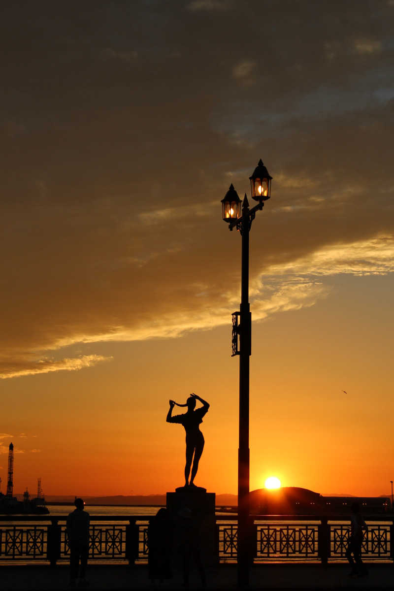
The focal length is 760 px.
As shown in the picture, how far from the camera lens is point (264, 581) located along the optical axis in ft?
59.8

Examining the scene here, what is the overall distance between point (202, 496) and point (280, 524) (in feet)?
12.3

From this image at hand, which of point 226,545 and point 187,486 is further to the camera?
point 226,545

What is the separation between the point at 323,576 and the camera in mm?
19781

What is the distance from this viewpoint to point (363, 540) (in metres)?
20.9

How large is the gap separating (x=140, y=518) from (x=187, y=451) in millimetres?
2412

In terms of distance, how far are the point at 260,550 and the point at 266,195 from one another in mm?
10770

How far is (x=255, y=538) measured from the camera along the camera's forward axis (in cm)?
2192

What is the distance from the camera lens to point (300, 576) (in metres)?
19.5

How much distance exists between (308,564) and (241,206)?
10738 mm

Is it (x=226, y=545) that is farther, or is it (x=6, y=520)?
(x=226, y=545)

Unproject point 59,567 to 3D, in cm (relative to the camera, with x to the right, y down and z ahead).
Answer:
(-374, 741, 2061)

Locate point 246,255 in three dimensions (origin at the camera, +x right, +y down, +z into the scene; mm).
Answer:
(1190, -953, 18188)

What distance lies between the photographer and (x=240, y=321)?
18281mm

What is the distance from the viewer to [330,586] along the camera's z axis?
17.6m

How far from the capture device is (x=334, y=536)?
23.0m

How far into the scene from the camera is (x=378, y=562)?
79.3ft

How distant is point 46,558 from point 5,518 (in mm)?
3216

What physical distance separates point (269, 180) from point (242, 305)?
3.04 metres

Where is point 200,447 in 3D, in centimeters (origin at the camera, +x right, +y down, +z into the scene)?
(9, 434, 2155)
